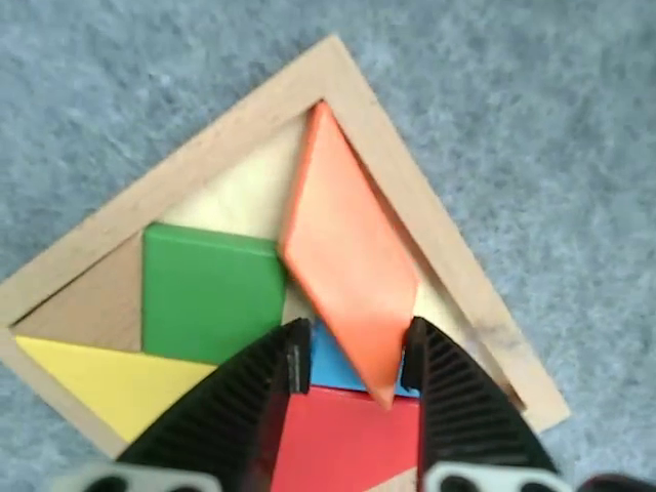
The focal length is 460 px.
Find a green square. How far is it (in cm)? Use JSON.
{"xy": [209, 293], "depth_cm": 11.5}
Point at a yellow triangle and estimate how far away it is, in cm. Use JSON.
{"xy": [113, 380], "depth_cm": 12.5}
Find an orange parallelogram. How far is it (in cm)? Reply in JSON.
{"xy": [343, 256], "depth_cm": 10.8}
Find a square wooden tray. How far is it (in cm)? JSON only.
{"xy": [426, 215], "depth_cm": 11.0}
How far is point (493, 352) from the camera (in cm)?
12.4
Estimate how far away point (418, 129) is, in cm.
11.1
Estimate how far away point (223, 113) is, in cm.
10.8
